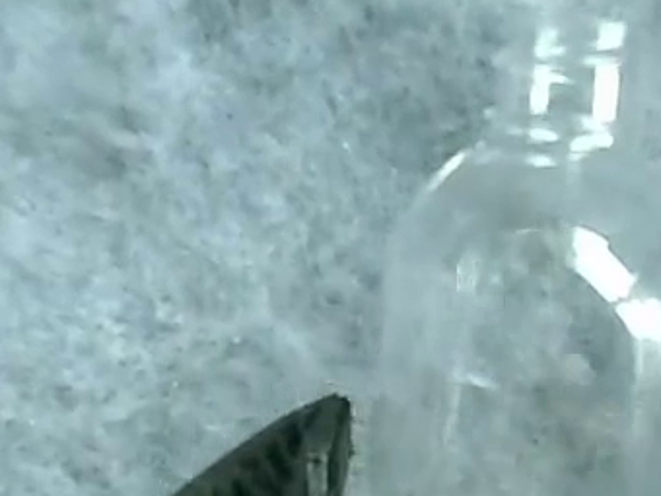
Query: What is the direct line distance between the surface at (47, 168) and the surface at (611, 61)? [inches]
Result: 3
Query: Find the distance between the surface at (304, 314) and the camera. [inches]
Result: 5
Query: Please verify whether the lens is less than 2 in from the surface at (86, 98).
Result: No
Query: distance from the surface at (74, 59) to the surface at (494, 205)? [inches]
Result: 2
